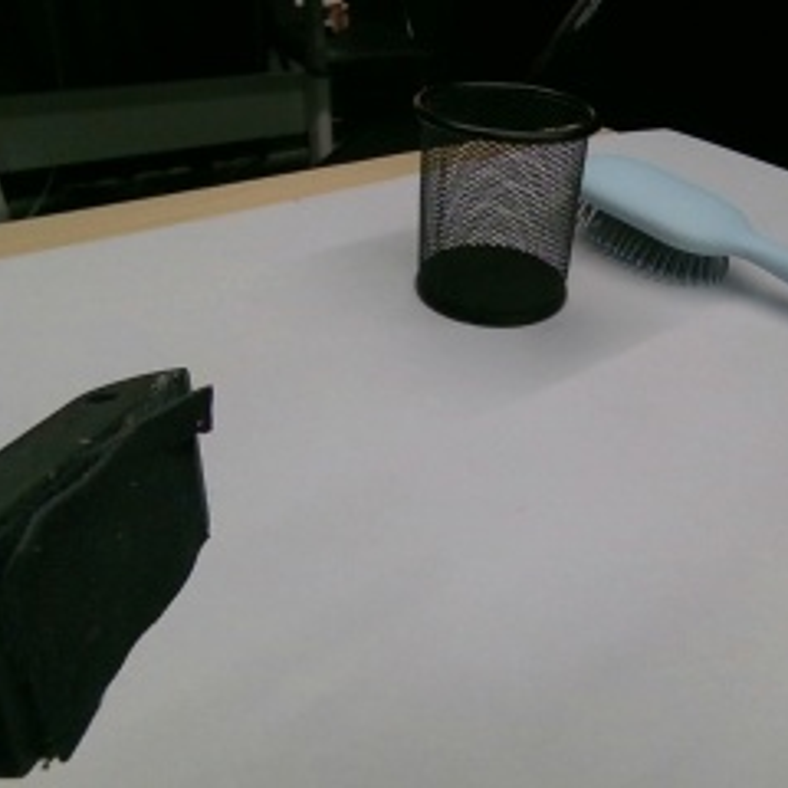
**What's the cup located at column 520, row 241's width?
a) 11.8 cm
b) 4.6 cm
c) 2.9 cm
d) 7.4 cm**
d

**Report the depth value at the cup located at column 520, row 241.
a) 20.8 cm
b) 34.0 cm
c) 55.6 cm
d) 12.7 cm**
b

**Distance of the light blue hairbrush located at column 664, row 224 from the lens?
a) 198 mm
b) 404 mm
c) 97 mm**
b

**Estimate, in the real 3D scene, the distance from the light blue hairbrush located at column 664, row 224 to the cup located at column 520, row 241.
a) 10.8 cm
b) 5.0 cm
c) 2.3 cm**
a

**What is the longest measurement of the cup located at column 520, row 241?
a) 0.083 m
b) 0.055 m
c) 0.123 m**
c

